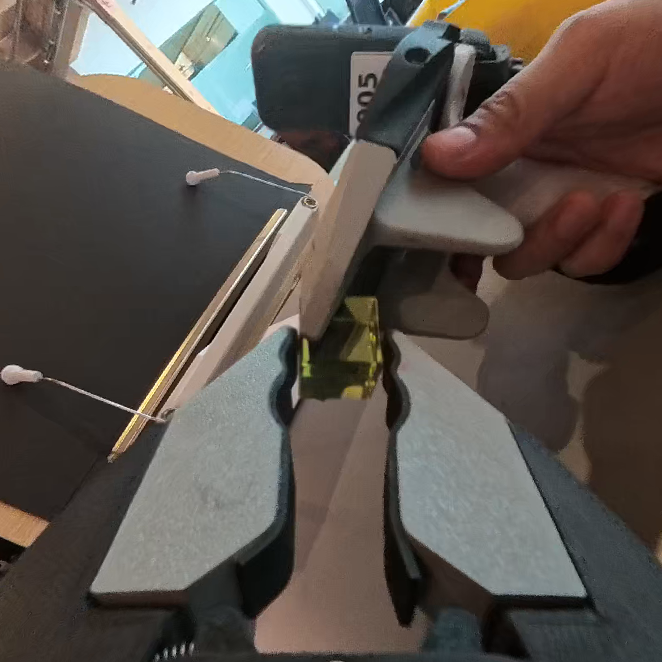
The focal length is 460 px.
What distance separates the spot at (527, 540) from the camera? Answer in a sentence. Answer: It's about 2.6 inches away.
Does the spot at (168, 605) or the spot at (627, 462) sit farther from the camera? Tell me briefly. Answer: the spot at (627, 462)
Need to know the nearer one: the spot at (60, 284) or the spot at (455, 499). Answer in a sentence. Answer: The spot at (455, 499) is the nearer one.
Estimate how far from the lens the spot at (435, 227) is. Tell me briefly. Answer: Around 5.6 inches.
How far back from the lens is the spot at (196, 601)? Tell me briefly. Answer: 2.4 inches or so.
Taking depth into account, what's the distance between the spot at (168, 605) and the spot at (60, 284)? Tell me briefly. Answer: Roughly 10.7 inches.
